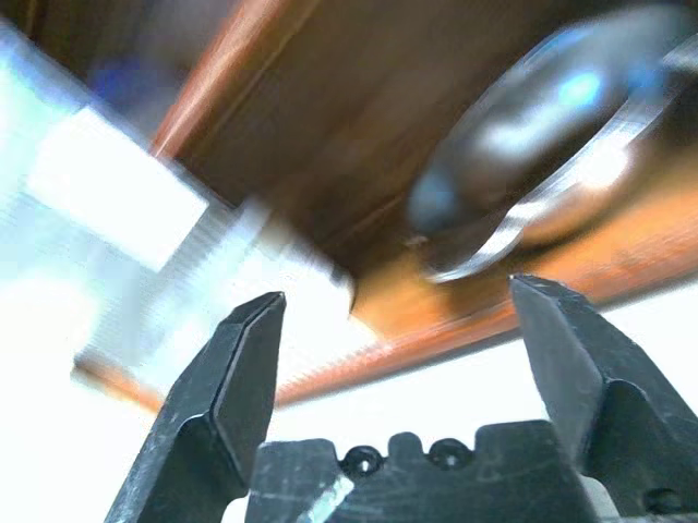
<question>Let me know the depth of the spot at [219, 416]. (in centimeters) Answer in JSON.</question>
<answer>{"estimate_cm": 7.0}</answer>
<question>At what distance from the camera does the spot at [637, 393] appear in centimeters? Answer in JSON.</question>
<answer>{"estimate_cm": 6.6}</answer>
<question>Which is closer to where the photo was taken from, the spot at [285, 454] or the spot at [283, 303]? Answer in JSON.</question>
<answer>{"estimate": "spot at [285, 454]"}</answer>
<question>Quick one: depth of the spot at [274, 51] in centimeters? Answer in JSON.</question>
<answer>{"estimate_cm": 18.6}</answer>
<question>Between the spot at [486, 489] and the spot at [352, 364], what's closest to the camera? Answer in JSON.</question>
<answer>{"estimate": "spot at [486, 489]"}</answer>
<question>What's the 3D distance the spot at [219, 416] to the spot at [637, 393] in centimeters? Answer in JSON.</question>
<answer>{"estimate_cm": 6.7}</answer>
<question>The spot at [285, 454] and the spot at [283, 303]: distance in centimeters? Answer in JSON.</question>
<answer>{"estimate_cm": 5.3}</answer>
